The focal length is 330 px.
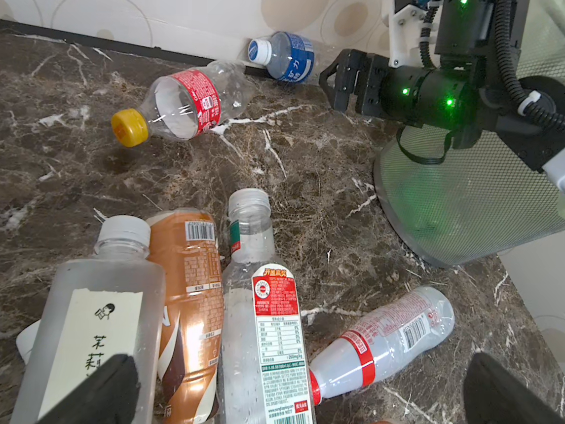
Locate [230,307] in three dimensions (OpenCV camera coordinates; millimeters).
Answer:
(-40, 69, 268)

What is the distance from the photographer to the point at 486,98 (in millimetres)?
275

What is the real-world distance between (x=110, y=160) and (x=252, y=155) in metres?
0.15

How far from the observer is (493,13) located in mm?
270

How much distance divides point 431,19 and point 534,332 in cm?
52.1

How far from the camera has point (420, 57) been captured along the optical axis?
371 millimetres

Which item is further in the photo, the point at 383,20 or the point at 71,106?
the point at 383,20

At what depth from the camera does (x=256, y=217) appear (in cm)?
31.2

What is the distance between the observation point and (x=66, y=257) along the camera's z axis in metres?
0.27

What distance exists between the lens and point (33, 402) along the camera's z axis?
0.15 meters

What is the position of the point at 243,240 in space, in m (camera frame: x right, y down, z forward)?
(-0.034, 0.022, 0.300)

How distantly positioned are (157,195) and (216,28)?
0.815ft

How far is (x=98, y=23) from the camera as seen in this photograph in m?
0.38

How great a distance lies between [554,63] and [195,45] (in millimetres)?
423

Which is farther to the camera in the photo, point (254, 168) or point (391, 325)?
point (254, 168)

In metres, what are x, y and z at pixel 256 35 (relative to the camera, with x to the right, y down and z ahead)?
(-0.037, -0.243, 0.471)

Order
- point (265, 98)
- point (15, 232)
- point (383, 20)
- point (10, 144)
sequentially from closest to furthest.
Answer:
point (15, 232) → point (10, 144) → point (265, 98) → point (383, 20)

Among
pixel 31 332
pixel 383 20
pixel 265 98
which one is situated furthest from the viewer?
pixel 383 20

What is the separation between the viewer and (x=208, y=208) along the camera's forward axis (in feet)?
1.13

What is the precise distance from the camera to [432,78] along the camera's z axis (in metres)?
0.32

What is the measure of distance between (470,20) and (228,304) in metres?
0.31

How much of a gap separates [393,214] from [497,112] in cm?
22.9
